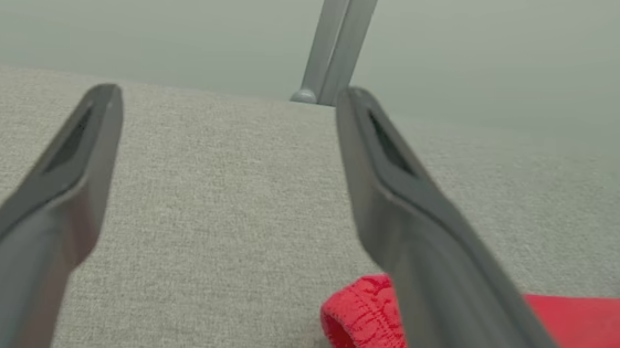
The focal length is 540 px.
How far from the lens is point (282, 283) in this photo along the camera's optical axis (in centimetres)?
31.6

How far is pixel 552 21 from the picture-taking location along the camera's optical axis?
0.853 m

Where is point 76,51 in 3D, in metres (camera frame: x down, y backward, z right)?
(-0.176, -0.733, -0.338)

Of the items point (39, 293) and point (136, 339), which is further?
point (136, 339)

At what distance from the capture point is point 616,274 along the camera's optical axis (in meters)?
0.412

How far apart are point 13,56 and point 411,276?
79.5cm

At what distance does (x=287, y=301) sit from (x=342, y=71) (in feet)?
1.903

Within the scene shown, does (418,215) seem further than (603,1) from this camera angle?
No

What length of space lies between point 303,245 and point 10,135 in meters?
0.217

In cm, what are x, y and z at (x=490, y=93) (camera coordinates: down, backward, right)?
(-13.3, -91.1, 28.3)

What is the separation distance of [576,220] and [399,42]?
0.443 metres

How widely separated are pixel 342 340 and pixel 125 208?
0.145 meters

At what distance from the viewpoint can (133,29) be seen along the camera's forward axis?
730 mm

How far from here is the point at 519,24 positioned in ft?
2.774

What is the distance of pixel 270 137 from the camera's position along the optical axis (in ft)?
1.454

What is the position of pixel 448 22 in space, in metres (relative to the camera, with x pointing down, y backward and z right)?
(-0.226, -0.821, 0.204)

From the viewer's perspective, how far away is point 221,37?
763 millimetres

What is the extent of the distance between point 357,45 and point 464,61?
0.172 m

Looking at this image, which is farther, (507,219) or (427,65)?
(427,65)

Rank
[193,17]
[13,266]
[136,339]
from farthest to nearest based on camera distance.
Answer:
[193,17]
[136,339]
[13,266]

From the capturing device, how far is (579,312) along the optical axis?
31.0 cm

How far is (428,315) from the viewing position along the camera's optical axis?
0.074 m

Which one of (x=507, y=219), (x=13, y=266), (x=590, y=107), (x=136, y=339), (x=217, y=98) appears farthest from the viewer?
(x=590, y=107)
